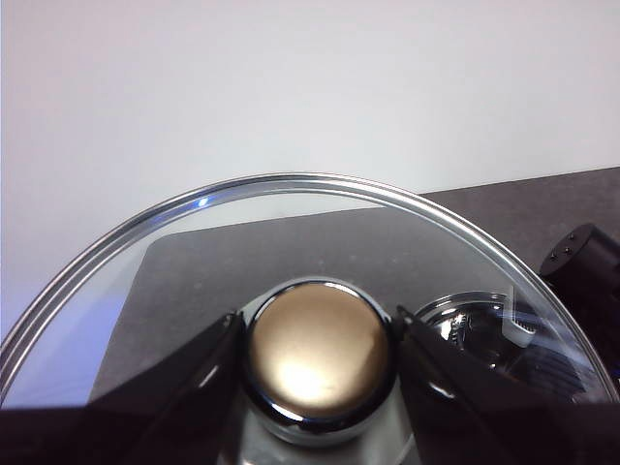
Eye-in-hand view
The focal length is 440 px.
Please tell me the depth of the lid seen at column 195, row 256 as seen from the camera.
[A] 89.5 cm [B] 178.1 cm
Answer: [A]
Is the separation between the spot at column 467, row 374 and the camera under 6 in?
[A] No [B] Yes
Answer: [B]
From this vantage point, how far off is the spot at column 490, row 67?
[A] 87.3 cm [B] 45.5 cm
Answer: [A]
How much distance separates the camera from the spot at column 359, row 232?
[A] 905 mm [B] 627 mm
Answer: [A]
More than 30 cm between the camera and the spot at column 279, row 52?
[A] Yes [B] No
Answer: [A]
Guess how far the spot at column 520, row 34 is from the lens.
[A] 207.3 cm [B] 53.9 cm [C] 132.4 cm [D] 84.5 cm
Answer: [D]
